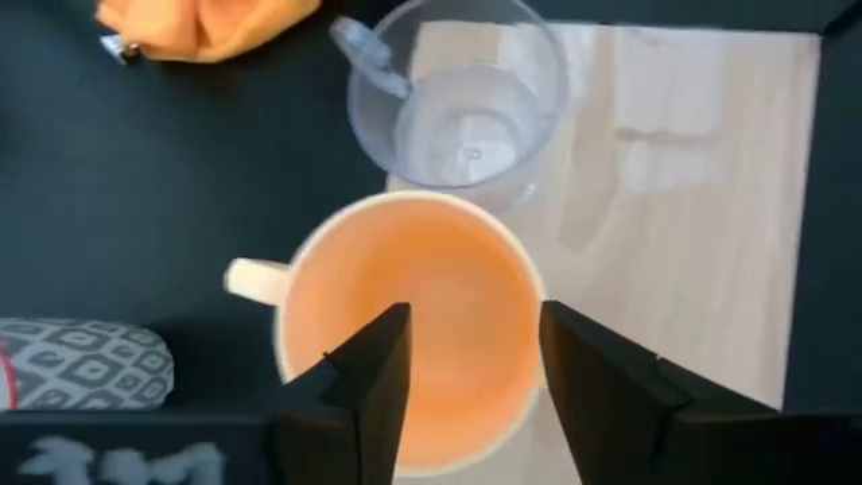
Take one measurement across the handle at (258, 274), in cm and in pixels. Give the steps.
Real size ≈ 1.5 cm
Endpoints: (252, 299), (262, 260)
Size in pixels = √((262 - 252)² + (299 - 260)²) = 40 px
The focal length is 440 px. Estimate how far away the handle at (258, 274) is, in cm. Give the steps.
Depth = focal length × real size / size in pixels = 440 × 1.5 / 40 = 16.5 cm
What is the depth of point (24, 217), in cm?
33.6
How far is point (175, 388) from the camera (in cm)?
29.4
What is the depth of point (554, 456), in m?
0.206
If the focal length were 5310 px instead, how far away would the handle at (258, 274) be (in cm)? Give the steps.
Depth = focal length × real size / size in pixels = 5310 × 1.5 / 40 = 199.1 cm
